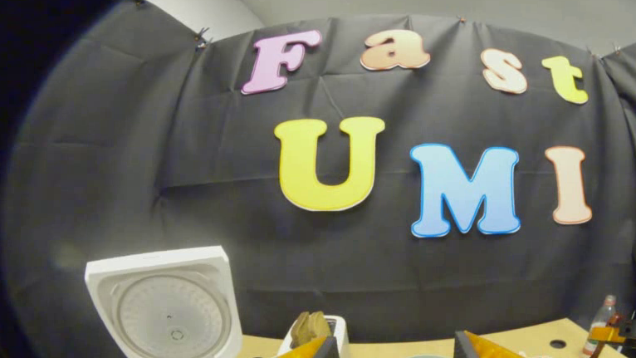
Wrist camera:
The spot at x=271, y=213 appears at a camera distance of 86.4 cm.
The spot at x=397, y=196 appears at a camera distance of 77.4 cm.
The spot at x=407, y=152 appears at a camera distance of 79.0 cm.
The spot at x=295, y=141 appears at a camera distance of 88.1 cm.
